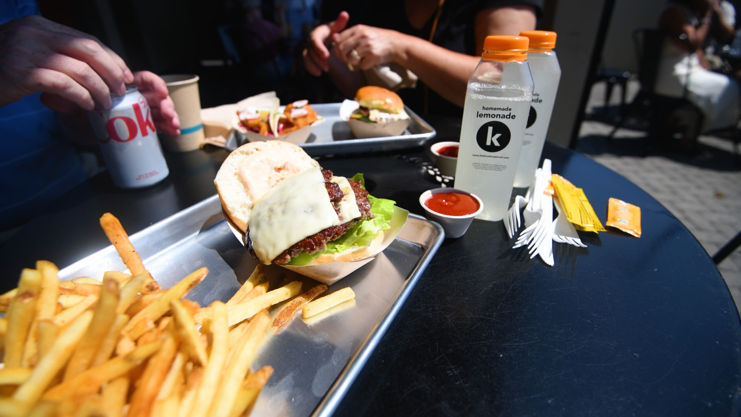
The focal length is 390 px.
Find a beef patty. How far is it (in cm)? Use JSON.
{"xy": [331, 231], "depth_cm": 31.2}
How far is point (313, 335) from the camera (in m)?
0.290
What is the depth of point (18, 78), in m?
0.349
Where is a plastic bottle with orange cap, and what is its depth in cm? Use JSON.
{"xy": [495, 123], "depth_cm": 35.9}
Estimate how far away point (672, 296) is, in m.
0.312
